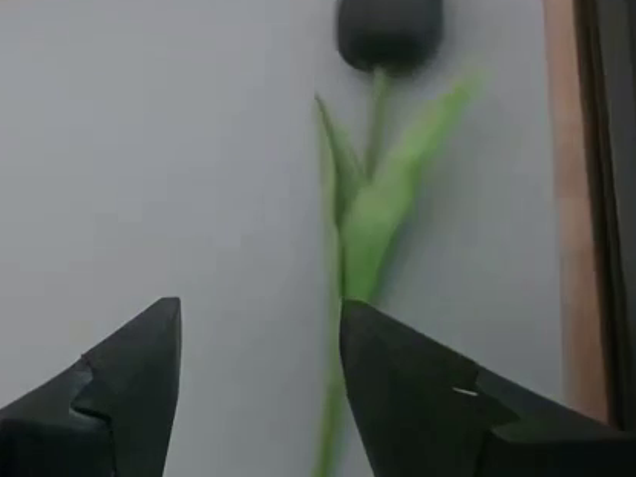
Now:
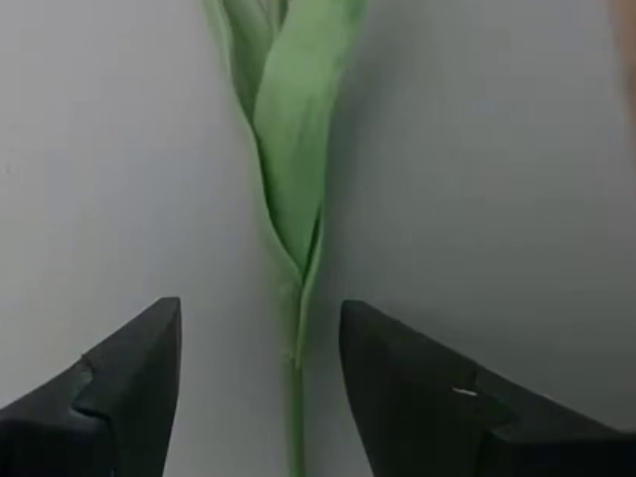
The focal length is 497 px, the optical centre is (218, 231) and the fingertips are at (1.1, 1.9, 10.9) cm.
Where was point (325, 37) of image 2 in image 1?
[396, 192]
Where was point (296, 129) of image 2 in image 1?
[368, 243]
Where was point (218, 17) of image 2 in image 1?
[329, 166]
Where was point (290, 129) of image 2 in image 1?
[363, 243]
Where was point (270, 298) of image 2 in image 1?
[326, 344]
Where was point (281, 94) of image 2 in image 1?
[362, 220]
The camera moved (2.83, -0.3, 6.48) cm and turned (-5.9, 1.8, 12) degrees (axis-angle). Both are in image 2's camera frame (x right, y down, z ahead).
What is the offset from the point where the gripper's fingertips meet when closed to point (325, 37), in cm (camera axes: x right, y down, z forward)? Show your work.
Same point in image 1: (396, 192)
Lens distortion: small
Corrected for the turn = (396, 192) rotated by (5.9, -1.8, -12) degrees = (364, 106)
Shift in y = 106 − 37 = 69 px
Pixels from centre = 106 − 231 = -125 px
Depth = (focal length × move down − pixels from centre × move ahead) ÷ shift = (497 × (-0.3) − (-125) × 6.48) ÷ 69 = (-149.1 − (-810)) ÷ 69 = 660.9 ÷ 69 = 9.6 cm
Right of the camera = (x − centre x) × depth ÷ focal length = (325 − 218) × 9.6 ÷ 497 = 2.1 cm
Down from the camera = (y − centre y) × depth ÷ focal length = (37 − 231) × 9.6 ÷ 497 = -3.7 cm
From the fingertips = (right, down, depth) − fingertips = (2.1, -3.7, 9.6) − (1.1, 1.9, 10.9) = (1.0, -5.6, -1.3) cm
Is that point where the fingertips would close? no
